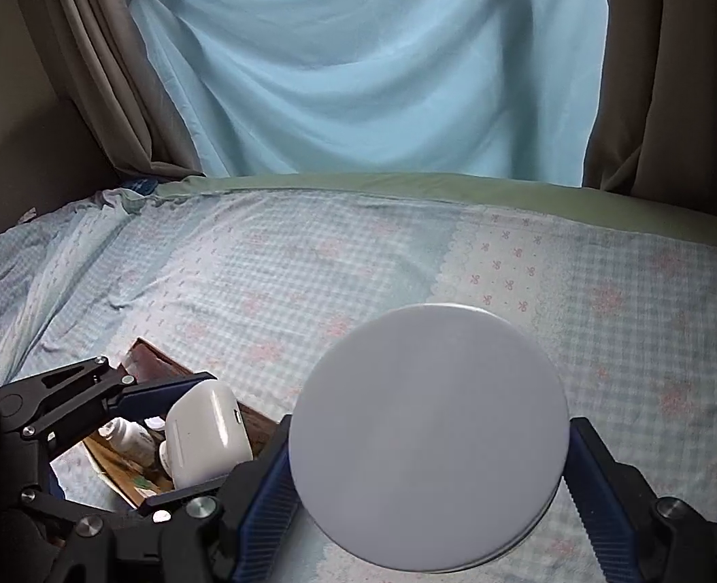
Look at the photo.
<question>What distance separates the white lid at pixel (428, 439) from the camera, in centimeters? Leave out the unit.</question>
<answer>8.6</answer>
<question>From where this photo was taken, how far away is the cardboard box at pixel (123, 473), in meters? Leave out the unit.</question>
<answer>0.430</answer>
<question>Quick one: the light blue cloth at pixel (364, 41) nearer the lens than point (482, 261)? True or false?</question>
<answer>False.</answer>
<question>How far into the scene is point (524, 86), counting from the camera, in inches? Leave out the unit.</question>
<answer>28.6</answer>
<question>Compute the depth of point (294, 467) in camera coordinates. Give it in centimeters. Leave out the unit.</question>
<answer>9.5</answer>
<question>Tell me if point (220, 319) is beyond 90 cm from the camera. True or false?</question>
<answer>False.</answer>
